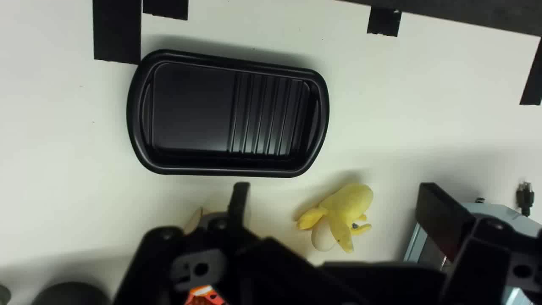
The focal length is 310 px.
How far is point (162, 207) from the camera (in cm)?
44.6
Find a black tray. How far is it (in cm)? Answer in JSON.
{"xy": [228, 115], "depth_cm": 42.1}
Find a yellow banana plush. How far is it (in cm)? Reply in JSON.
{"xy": [345, 206], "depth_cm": 47.0}
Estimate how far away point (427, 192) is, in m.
0.148
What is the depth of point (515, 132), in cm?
57.6
